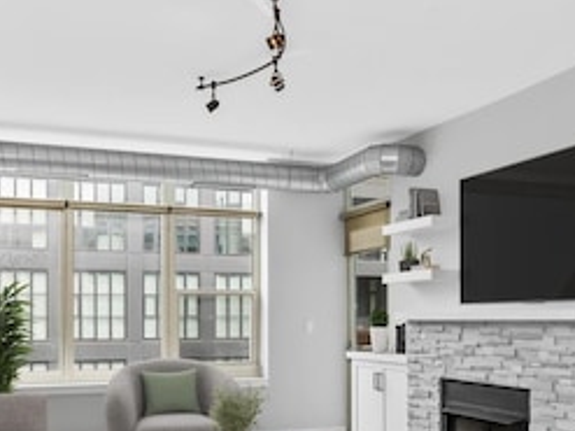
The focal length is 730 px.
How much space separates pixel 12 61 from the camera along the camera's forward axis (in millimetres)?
4405

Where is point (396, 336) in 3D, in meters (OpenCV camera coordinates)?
(0.89, 1.01, 5.98)

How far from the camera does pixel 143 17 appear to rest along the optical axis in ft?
12.5

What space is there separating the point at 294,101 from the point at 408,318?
185 centimetres

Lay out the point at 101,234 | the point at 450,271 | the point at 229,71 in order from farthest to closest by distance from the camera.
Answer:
the point at 101,234 > the point at 450,271 > the point at 229,71

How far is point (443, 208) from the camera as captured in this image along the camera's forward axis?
18.9 ft

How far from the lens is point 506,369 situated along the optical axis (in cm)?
425

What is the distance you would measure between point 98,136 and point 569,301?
380 centimetres

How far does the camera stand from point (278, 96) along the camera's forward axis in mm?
5085

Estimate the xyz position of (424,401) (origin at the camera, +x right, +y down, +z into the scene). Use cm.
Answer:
(94, 129, 496)

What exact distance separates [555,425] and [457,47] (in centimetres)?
215

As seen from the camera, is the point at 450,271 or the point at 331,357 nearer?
the point at 450,271

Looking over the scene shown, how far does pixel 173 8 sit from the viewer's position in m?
3.72

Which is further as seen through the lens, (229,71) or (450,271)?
(450,271)

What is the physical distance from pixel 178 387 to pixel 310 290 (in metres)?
2.15

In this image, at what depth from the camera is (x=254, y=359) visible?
7108 millimetres

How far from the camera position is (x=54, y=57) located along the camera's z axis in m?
4.34

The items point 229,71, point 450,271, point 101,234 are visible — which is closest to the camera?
point 229,71

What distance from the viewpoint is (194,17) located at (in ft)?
12.5

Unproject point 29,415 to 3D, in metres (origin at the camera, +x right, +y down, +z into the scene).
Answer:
(-1.65, 1.27, 4.47)

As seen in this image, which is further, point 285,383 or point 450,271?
point 285,383

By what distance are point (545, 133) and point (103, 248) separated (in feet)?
12.9

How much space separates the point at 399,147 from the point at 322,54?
1.80m
